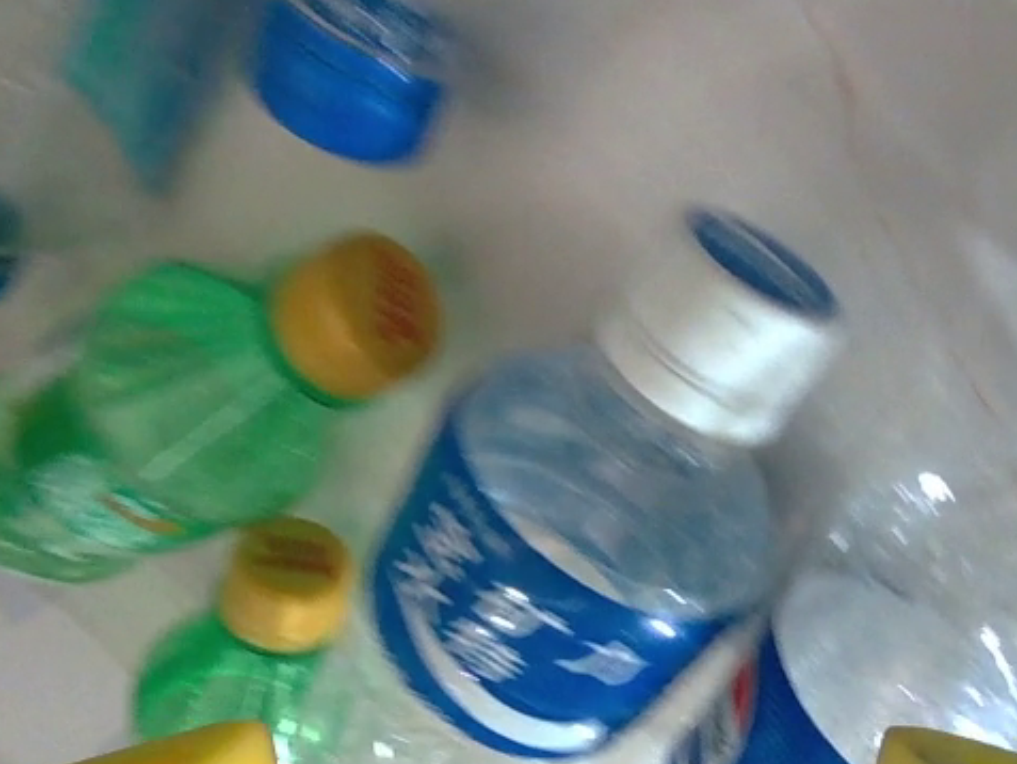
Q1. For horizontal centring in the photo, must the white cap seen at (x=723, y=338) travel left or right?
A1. Left.

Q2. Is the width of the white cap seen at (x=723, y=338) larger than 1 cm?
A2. Yep.

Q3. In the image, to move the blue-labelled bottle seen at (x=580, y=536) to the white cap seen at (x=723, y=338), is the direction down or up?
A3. Up.

